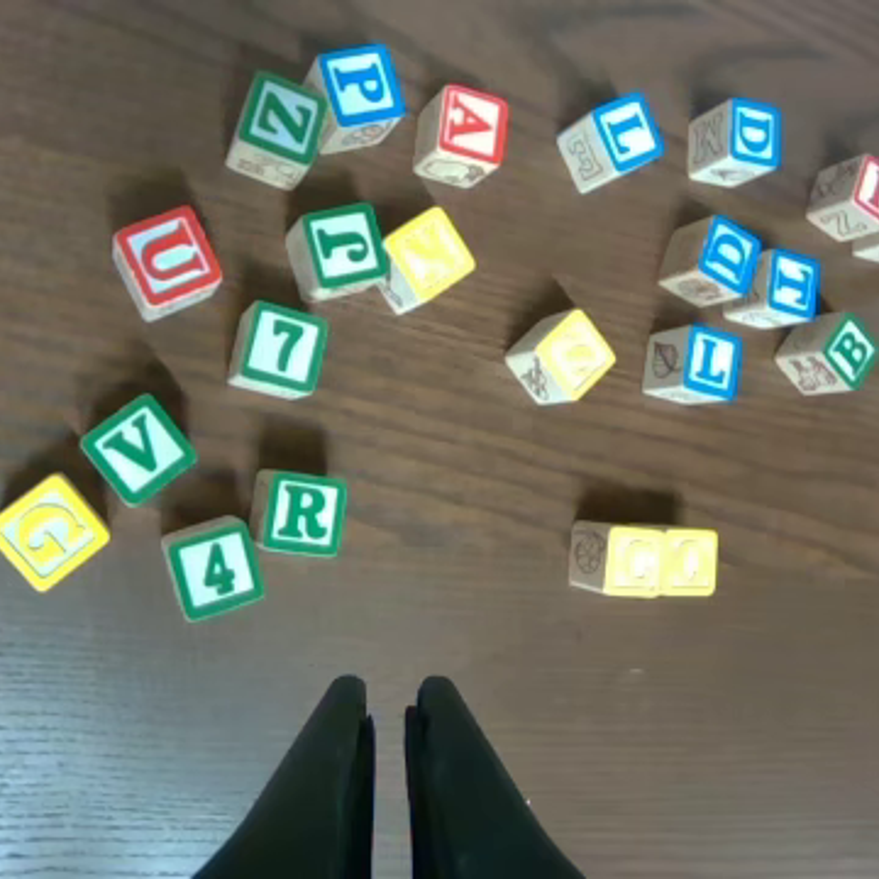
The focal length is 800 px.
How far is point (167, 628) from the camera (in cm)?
31.3
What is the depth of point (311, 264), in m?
0.307
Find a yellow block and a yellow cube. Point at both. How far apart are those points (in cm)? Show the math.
Yellow block: at (575, 352), depth ≈ 34.5 cm
Yellow cube: at (428, 252), depth ≈ 32.1 cm
Difference in the image plane ≈ 7.5 cm
Depth difference = 34.5 - 32.1 = 2.4 cm
Distance = sqrt(difference in the image plane^2 + depth difference^2) = sqrt(7.5^2 + 2.4^2) = 7.9 cm
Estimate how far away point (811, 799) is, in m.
0.421
